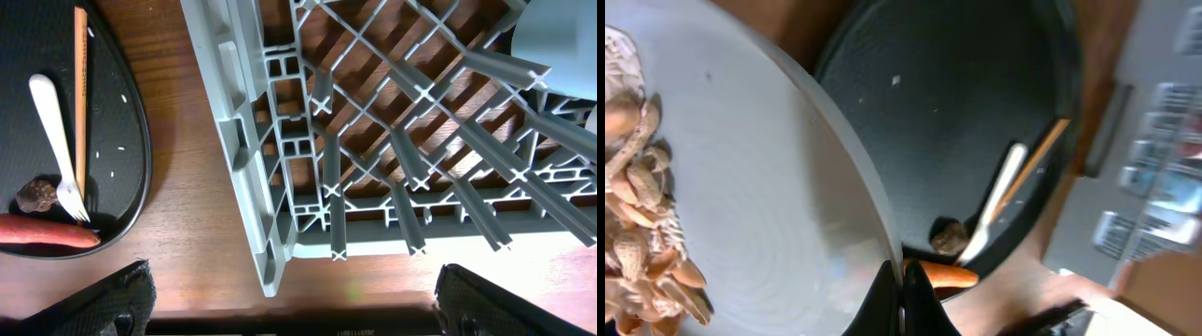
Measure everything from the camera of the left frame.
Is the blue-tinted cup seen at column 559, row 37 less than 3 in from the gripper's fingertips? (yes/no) No
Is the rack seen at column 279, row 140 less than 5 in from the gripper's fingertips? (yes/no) No
